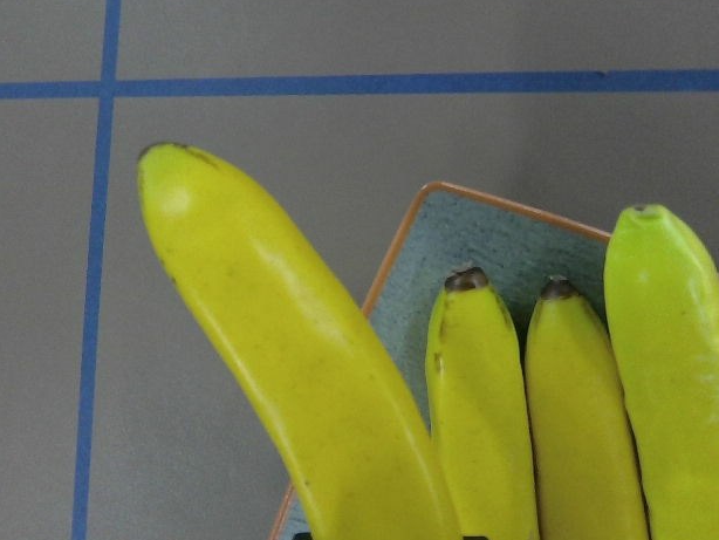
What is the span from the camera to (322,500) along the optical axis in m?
0.12

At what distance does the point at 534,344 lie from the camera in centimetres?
19.9

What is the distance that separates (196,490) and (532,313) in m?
0.21

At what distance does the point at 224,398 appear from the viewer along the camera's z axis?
0.30 m

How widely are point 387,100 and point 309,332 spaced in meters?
0.18

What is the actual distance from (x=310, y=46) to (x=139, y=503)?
27.7 cm

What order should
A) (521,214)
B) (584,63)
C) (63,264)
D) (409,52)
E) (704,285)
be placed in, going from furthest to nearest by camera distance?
(63,264)
(409,52)
(584,63)
(521,214)
(704,285)

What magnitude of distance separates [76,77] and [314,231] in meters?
0.18

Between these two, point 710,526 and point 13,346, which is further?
point 13,346

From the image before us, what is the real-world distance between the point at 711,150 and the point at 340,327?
20.8cm

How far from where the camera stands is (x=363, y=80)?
0.928ft

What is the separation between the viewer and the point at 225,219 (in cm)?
13.7

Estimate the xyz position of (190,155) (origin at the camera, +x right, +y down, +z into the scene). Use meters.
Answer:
(-0.045, -0.031, 0.145)

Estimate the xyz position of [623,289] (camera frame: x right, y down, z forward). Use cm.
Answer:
(8.6, 0.6, 17.7)

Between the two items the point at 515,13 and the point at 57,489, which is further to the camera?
the point at 57,489

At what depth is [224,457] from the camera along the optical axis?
0.30 m

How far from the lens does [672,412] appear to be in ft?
0.58

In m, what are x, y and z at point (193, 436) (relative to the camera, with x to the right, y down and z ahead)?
(-0.094, 0.095, 0.308)

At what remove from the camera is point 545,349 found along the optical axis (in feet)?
0.65

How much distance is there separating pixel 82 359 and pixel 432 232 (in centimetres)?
23.5

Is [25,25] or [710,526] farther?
[25,25]

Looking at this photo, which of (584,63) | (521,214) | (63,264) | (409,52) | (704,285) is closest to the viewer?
(704,285)

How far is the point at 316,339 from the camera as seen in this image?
0.13 meters
